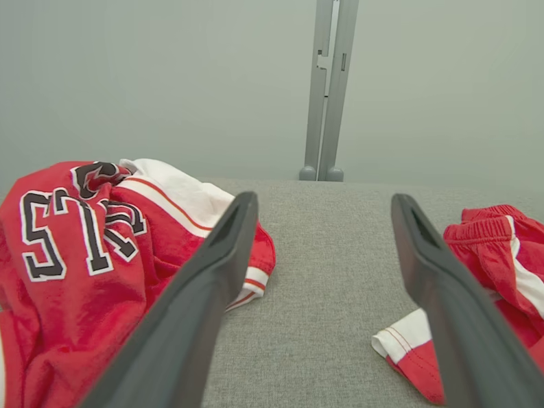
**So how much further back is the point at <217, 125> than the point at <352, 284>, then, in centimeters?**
Approximately 45.7 centimetres.

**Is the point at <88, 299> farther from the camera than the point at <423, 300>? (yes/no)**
Yes.

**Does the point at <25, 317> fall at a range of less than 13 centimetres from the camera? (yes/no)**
No.

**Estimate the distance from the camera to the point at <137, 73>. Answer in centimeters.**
Approximately 68.6 centimetres.

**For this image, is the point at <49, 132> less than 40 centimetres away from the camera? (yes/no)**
No.

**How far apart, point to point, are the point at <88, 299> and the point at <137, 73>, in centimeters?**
Approximately 59.3 centimetres.

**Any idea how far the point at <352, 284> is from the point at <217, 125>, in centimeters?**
Approximately 55.0 centimetres.

